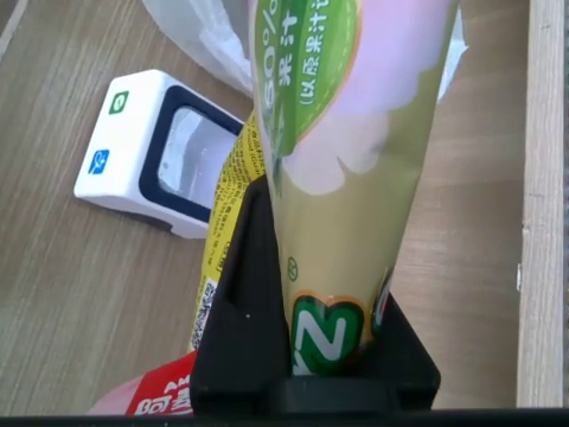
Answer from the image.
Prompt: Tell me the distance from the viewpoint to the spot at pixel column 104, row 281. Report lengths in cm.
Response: 28 cm, roughly.

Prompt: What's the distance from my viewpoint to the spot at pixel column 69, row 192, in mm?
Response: It's 255 mm away.

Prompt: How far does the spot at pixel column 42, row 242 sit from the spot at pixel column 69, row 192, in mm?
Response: It's about 38 mm.

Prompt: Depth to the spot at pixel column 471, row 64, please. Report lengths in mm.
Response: The camera is 546 mm from the spot at pixel column 471, row 64.

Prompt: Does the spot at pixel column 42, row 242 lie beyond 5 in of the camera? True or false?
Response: True.

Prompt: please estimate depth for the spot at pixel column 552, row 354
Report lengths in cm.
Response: About 27 cm.

